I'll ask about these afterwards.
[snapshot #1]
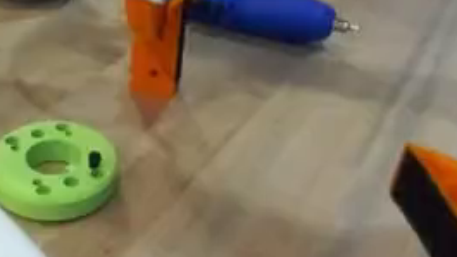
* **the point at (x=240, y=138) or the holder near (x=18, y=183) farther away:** the point at (x=240, y=138)
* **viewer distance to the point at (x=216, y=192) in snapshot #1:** 440 mm
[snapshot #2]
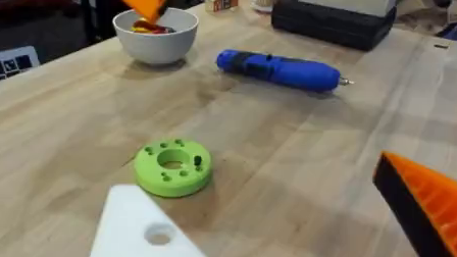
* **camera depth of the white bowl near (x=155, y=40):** 607 mm
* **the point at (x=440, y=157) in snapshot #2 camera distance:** 496 mm
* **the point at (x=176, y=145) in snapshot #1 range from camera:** 477 mm
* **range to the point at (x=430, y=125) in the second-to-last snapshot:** 549 mm
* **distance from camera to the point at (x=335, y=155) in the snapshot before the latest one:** 496 mm
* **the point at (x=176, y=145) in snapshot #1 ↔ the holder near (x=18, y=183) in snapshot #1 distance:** 133 mm
